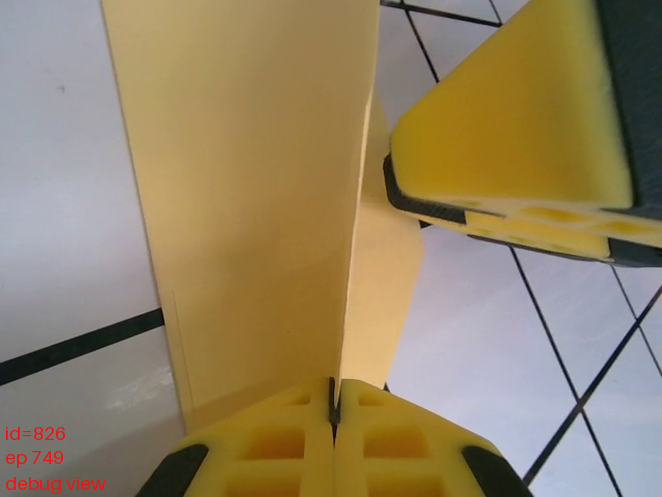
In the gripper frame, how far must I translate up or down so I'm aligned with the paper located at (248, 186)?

up 3.8 centimetres

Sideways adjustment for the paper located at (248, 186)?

left 2.4 centimetres

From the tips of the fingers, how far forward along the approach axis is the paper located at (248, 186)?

4.0 centimetres

